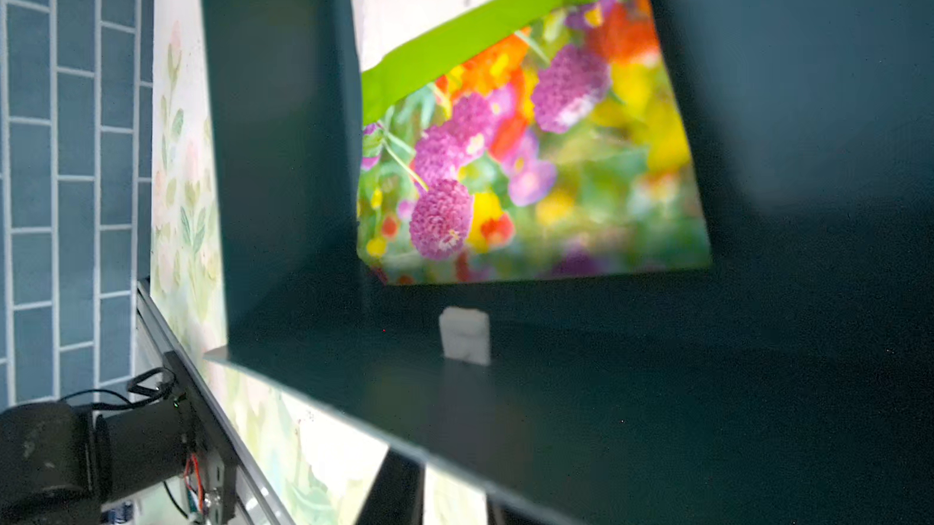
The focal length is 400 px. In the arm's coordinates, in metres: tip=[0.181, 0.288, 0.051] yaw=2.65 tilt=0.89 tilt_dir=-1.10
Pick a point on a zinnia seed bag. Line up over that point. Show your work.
Zinnia seed bag: pixel (527, 173)
Where the gripper would land: (498, 403)
Offset right in the image: about 0.010 m
Offset up in the image: about 0.058 m
Image right, in the arm's axes = (cos(yaw), sin(yaw)) = (cos(2.65), sin(2.65)) = (-0.882, 0.472)
Image up, in the arm's axes = (-sin(yaw), cos(yaw)) = (-0.472, -0.882)
Move = offset right * image right + offset up * image up = 0.010 * (-0.882, 0.472) + 0.058 * (-0.472, -0.882) = (-0.036, -0.046) m
Goal = tip + move = (0.181, 0.288) + (-0.036, -0.046) = (0.145, 0.242) m
Distance to move = sqrt((-0.036)^2 + (-0.046)^2) = 0.058 m
Already lined up (within 0.02 m)? 0.058 >= 0.02, so no
